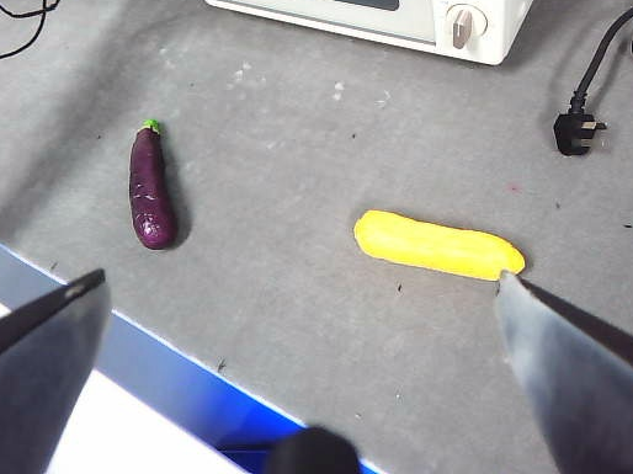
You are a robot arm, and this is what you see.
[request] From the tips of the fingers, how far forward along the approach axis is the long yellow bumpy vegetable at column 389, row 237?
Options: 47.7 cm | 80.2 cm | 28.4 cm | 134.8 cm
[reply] 28.4 cm
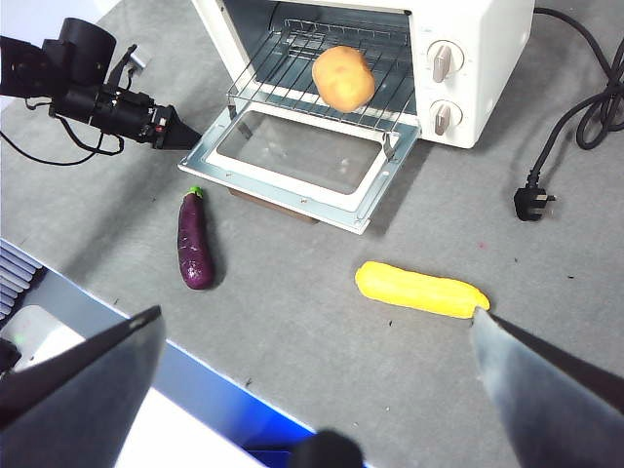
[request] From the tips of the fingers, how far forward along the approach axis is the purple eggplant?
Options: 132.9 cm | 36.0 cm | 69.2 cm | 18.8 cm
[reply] 36.0 cm
